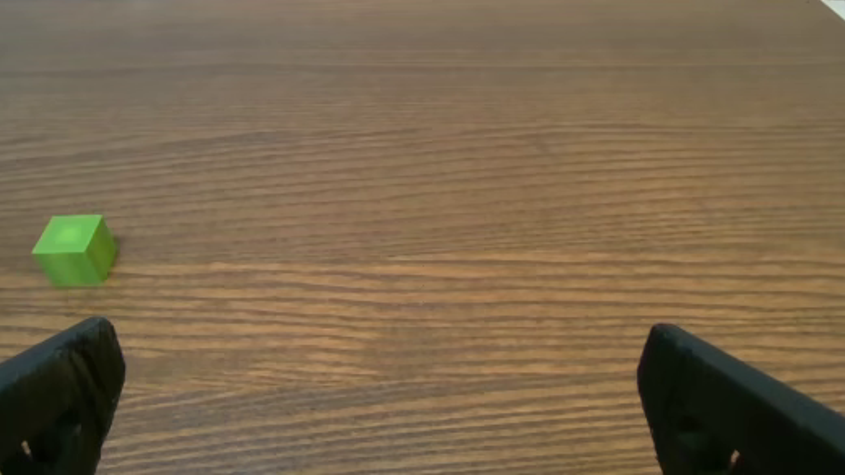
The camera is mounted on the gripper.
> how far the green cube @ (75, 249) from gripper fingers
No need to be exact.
23 cm
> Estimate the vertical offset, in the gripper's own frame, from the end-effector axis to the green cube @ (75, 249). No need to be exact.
down by 8 cm
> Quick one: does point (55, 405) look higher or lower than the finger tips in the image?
lower
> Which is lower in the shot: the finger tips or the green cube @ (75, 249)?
the finger tips
